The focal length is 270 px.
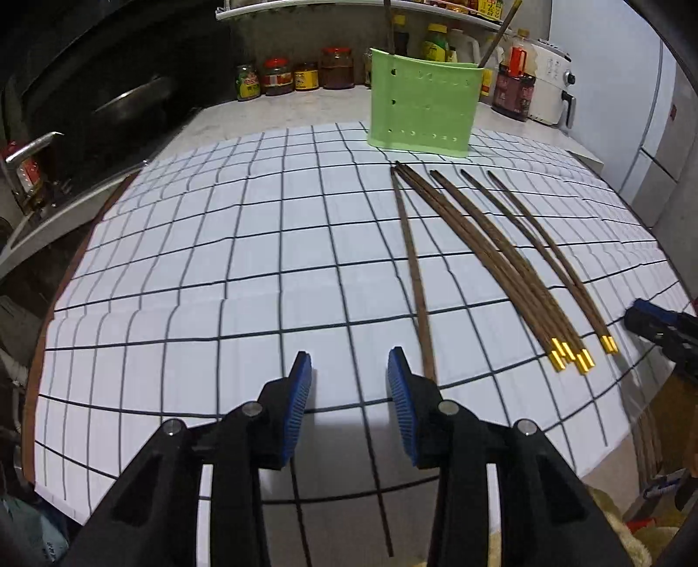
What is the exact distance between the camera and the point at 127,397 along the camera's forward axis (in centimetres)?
12.1

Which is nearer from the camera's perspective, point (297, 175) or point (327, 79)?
point (297, 175)

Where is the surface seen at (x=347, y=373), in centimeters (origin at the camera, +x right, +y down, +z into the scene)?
(0.0, 4.3, 14.0)

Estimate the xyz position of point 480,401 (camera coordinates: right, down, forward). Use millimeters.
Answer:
(74, 60, 129)

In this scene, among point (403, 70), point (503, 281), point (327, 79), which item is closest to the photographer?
point (503, 281)

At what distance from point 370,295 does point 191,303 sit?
0.405 ft

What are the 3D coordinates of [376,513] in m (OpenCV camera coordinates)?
(0.013, 0.105, 0.096)

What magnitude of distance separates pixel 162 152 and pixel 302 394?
21.47 inches

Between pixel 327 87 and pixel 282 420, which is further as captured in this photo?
pixel 327 87

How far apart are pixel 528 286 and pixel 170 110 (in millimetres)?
805

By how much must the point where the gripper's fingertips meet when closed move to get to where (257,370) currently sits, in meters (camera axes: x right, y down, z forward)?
(-0.050, 0.008, 0.009)

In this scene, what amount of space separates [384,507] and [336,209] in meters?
0.219

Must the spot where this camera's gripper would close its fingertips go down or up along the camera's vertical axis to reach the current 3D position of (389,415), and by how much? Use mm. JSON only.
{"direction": "down", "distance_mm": 27}

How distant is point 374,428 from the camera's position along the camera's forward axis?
0.405 ft

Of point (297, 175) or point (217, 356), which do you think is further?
point (297, 175)

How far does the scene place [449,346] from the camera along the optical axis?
0.490ft

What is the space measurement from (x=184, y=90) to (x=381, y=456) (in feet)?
2.951

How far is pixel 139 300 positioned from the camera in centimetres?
16.5

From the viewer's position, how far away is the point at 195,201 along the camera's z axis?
9.49 inches

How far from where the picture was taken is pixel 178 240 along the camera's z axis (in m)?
0.207

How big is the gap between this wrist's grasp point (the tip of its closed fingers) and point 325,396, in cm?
2.2

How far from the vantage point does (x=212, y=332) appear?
15.2cm

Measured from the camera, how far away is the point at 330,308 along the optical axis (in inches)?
6.46

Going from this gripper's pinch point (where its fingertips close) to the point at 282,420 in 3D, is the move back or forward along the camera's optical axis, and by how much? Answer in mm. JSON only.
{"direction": "back", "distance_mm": 55}

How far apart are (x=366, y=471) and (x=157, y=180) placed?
0.418m

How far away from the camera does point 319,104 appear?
477 mm

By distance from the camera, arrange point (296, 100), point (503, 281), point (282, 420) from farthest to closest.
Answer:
point (296, 100) → point (503, 281) → point (282, 420)
